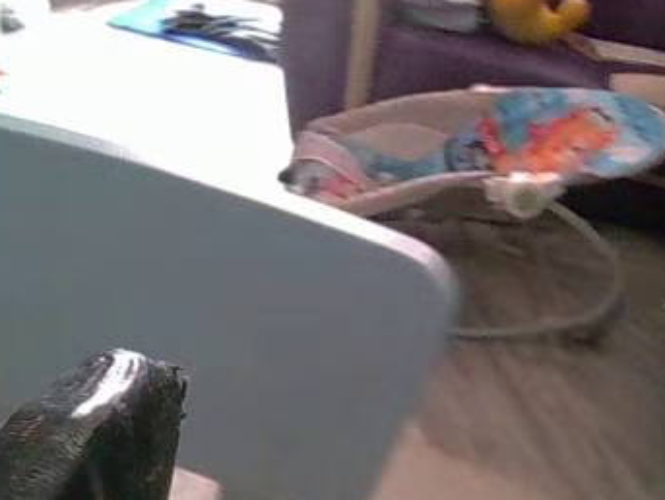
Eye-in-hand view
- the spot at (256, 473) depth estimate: 18.1 in.
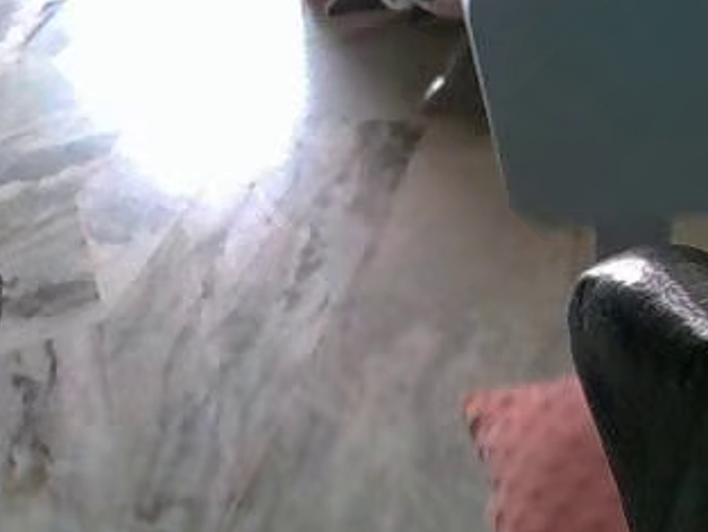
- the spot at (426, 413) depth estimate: 43.0 in.
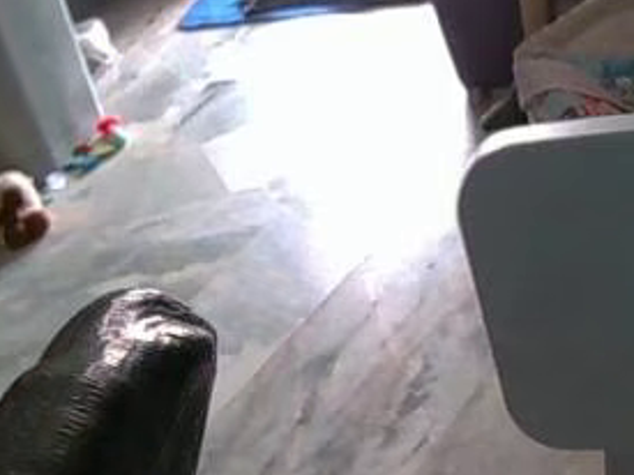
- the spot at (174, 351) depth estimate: 3.7 in.
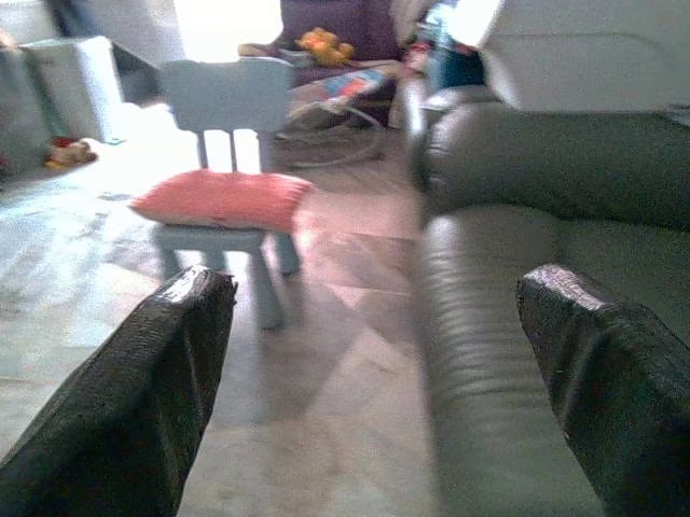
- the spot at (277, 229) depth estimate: 41.9 in.
